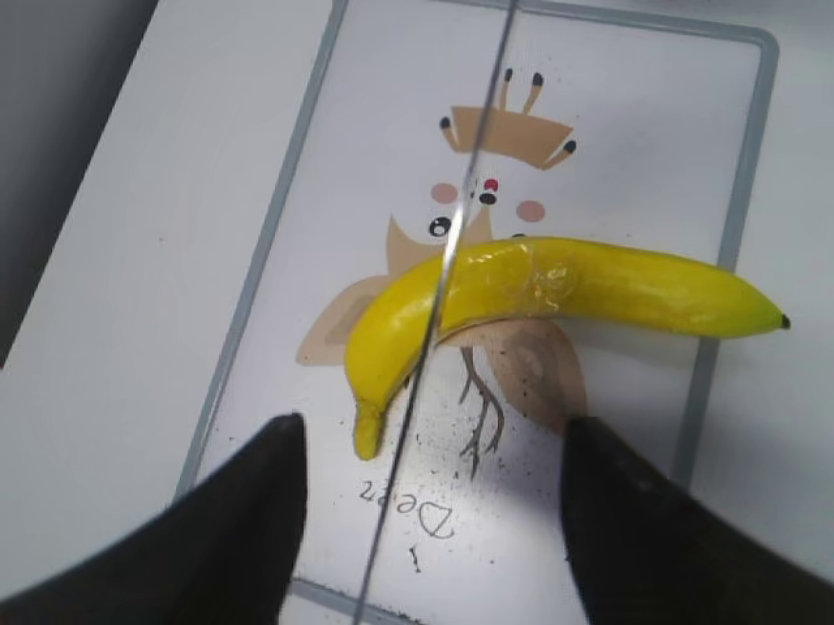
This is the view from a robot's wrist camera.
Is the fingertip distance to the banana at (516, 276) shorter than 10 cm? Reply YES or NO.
NO
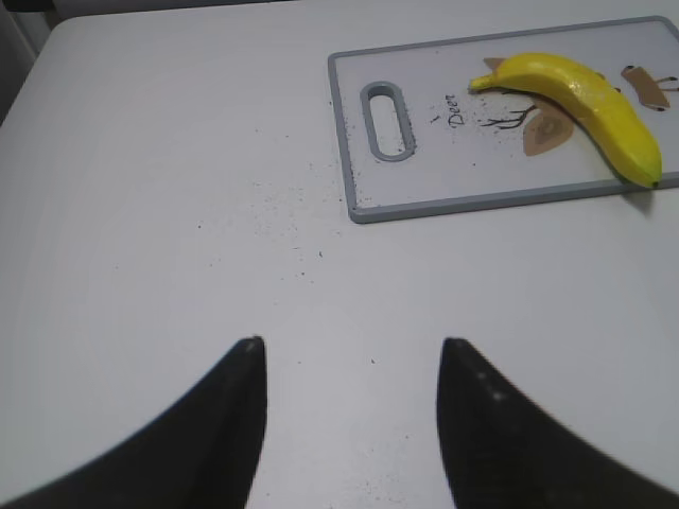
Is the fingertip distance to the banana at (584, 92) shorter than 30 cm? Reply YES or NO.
NO
